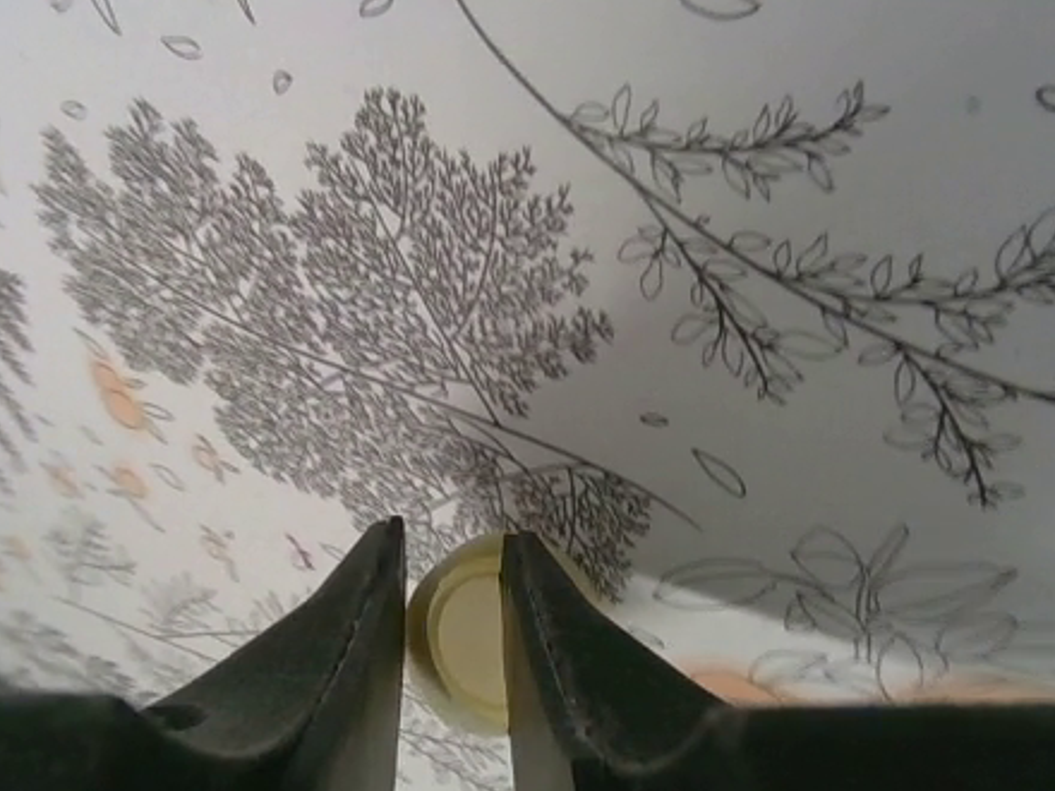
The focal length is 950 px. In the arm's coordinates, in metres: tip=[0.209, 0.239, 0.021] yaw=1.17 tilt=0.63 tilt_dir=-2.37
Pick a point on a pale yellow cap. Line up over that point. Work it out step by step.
Pale yellow cap: at (461, 641)
Where the gripper would land: (454, 546)
Offset right in the image ≈ 0.010 m
Offset up in the image ≈ -0.005 m
Image right, in the arm's axes = (cos(yaw), sin(yaw)) = (cos(1.17), sin(1.17)) = (0.390, 0.921)
Image up, in the arm's axes = (-sin(yaw), cos(yaw)) = (-0.921, 0.390)
Move = offset right * image right + offset up * image up = 0.010 * (0.390, 0.921) + (-0.005) * (-0.921, 0.390) = (0.009, 0.007) m
New position = tip + move = (0.209, 0.239) + (0.009, 0.007) = (0.218, 0.246) m
Distance to move = sqrt(0.009^2 + 0.007^2) = 0.011 m
Lined up already (within 0.02 m)? 0.011 < 0.02, so yes
